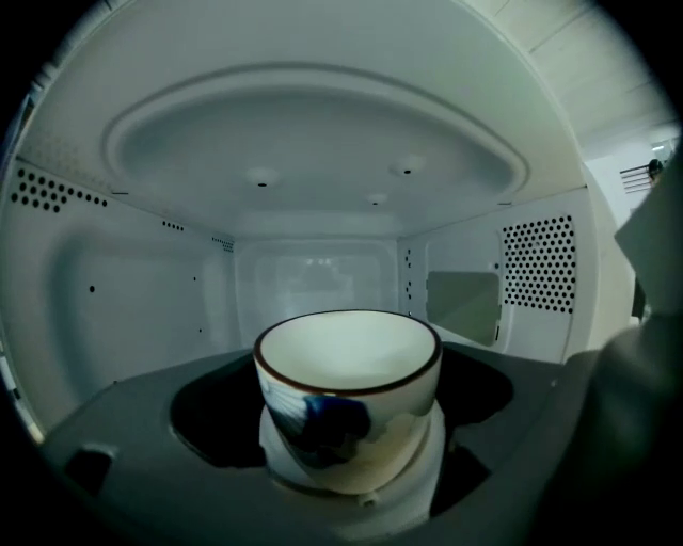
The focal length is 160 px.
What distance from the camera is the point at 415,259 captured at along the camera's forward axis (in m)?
0.24

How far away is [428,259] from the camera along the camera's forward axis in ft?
0.69

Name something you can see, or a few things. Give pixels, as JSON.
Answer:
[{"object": "cup", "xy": [348, 390]}]

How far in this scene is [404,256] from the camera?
26.2cm

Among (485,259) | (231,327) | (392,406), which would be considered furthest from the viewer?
(231,327)

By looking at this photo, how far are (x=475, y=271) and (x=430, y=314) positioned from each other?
0.308 ft

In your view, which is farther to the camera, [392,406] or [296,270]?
[296,270]

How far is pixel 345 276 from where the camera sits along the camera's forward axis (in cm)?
26.4

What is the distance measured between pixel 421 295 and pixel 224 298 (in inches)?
11.35

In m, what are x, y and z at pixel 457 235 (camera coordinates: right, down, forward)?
(0.126, -0.041, 0.155)

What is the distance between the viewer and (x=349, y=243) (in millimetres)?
260

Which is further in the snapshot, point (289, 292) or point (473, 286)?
point (289, 292)

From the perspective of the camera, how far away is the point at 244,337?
0.23 m

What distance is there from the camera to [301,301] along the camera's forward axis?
252 millimetres

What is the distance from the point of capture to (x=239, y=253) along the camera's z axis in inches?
8.76

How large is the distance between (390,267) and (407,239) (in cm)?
5.6

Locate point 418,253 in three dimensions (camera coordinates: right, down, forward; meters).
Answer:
(0.114, -0.029, 0.229)

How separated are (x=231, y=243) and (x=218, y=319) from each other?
110 mm
